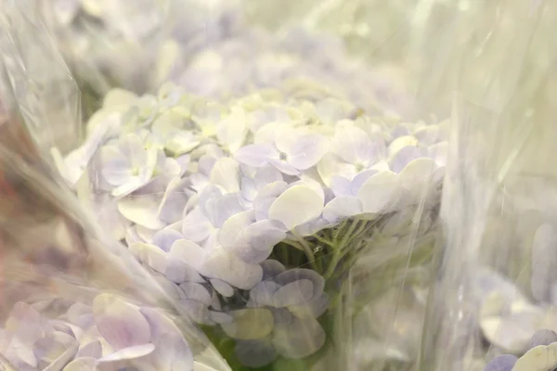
From the camera's viewpoint, is the flower petal at column 231, row 269 closer in than the point at column 126, row 1? Return a boolean. true
please estimate depth for the point at column 238, row 289
I need it in inches. A rough figure will do. Tell me briefly. About 14 inches from the camera.
how far away is the flower petal at column 231, row 269 from the flower bouquet at column 263, row 209
I need it in inches. A rough figure will do. Tell me briefly. 1 inch or so.
Estimate depth: the flower bouquet at column 263, row 209. I need it in inches. A rough figure will do. Tell me briefly. 14 inches or so.
what is distance of the green stem at column 305, row 249 to the camera
I need it in inches. A rough figure will do. Answer in a sentence. That's 14 inches.
What's the depth to the point at column 15, row 269? I need it in inches. A rough figure will do. Tell me briefly. 15 inches or so.
How far into the scene is the point at column 469, row 203, counting from the camera? I need it in inches. A rough figure will do. Tell me briefly. 15 inches.
